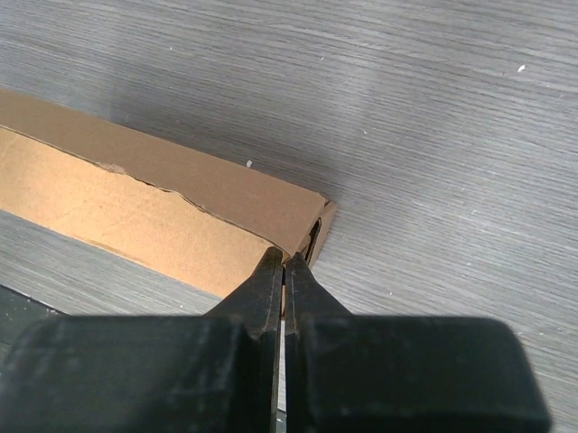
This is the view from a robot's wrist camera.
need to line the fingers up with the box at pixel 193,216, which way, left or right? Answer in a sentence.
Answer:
The side of the gripper that the box at pixel 193,216 is on is the left.
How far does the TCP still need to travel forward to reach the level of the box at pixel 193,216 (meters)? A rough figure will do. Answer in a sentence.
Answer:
Ignoring sideways offset, the box at pixel 193,216 is ahead of the fingertips along the approach axis by 0.02m.
